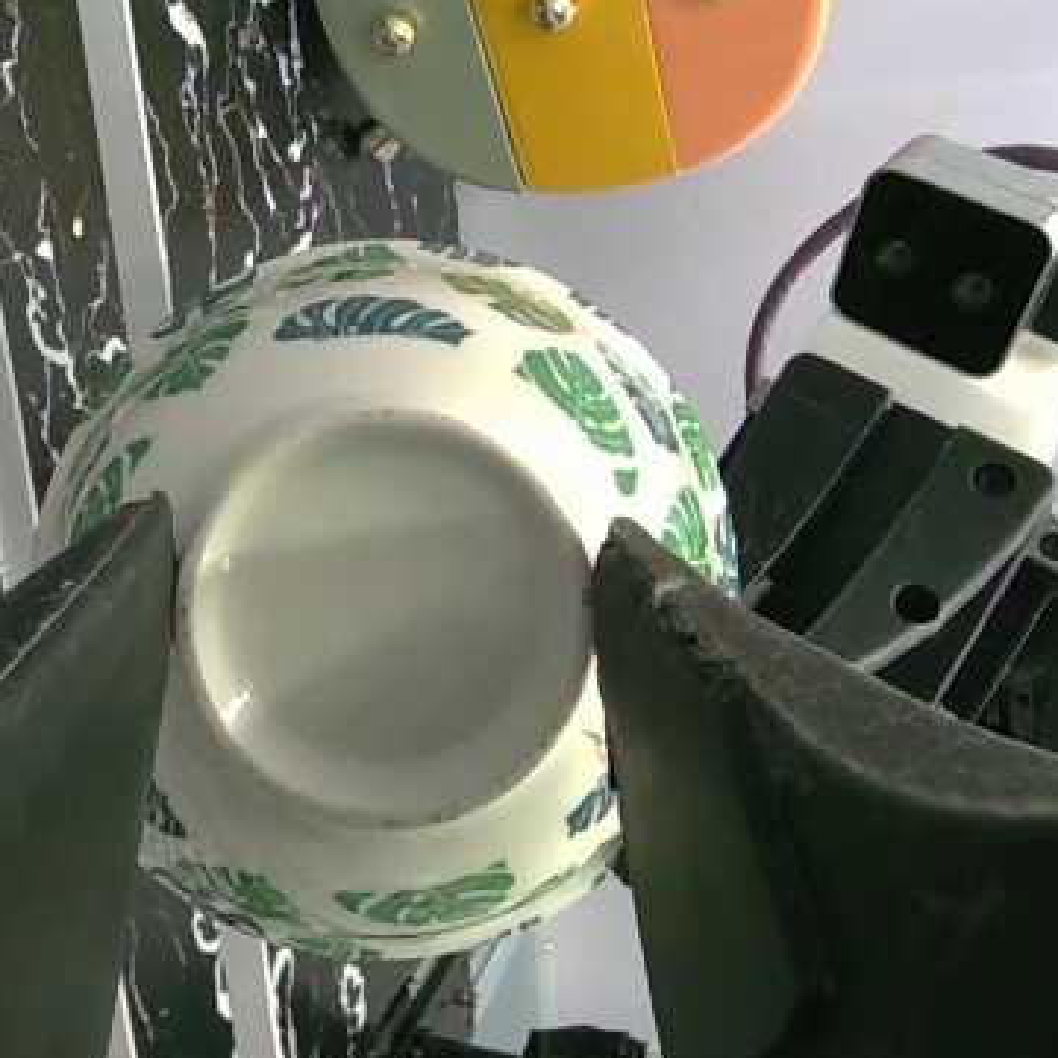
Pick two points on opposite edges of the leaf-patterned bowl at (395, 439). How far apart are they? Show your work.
Real size ≈ 10.4 cm
Edges: (298, 256), (515, 924)
Size in the image = √((515 − 298)² + (924 − 256)²) = 702 px
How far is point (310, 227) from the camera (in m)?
0.594
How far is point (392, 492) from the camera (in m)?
0.149
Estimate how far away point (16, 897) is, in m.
0.086
